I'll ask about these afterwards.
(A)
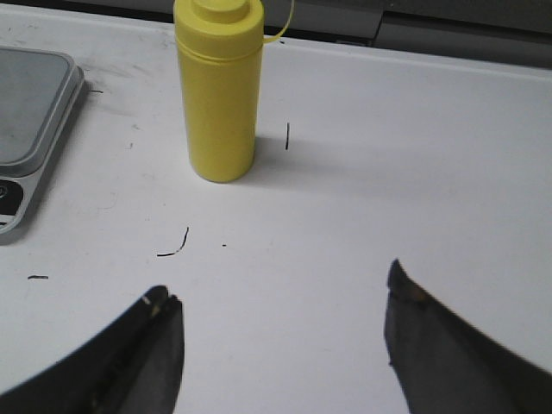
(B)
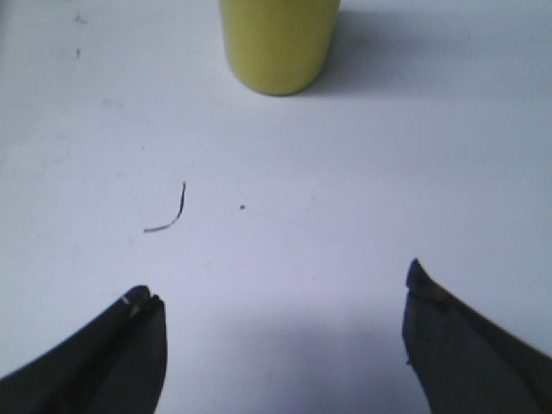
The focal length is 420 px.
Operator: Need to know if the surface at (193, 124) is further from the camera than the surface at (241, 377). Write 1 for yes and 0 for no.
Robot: 1
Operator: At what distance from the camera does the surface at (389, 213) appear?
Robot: 24.8 cm
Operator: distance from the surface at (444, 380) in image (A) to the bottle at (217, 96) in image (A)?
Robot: 26.4 cm
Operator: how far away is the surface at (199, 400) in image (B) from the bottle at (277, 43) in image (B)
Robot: 18.4 cm
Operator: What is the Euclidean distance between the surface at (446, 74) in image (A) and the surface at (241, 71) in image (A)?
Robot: 33.6 cm
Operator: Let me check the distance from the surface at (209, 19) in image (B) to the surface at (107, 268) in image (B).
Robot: 16.9 cm
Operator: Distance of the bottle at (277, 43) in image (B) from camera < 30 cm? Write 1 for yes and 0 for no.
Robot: 1
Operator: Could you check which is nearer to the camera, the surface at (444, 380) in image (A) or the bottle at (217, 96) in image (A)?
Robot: The surface at (444, 380) in image (A)
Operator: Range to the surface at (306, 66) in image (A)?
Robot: 51.0 cm
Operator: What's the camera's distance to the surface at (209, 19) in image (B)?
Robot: 28.0 cm
